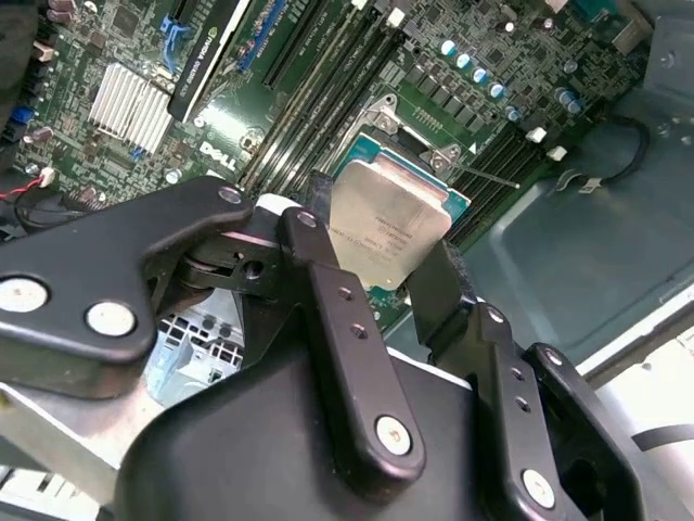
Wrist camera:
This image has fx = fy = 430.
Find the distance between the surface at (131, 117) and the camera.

It's about 27.2 centimeters away.

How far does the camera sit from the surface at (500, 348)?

I'd estimate 9.9 centimeters.

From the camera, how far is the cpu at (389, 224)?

I'd estimate 14.6 centimeters.

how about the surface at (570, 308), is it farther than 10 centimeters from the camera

yes

